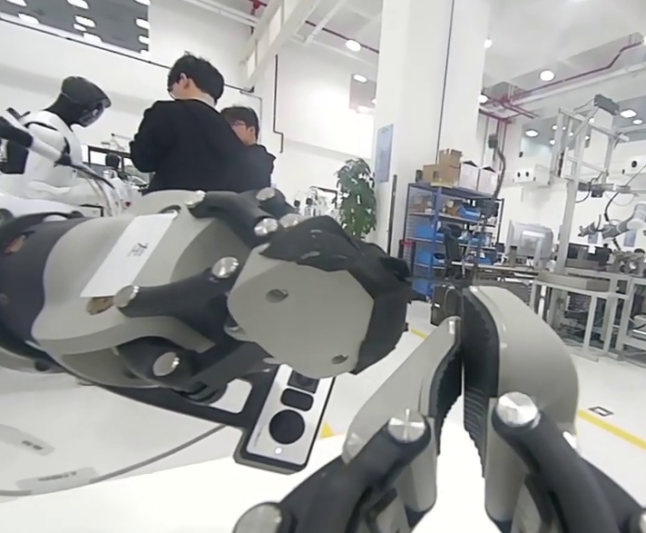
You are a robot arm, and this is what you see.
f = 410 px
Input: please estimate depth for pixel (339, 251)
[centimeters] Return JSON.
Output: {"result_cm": 12.3}
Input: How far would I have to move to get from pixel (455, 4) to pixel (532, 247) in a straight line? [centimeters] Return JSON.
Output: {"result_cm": 328.8}
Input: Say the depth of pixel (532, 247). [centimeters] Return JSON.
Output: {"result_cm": 414.4}
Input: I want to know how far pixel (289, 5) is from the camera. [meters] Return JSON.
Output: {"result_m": 6.404}
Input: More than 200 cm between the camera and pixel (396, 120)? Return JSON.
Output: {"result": true}
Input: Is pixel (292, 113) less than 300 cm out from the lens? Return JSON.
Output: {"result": false}
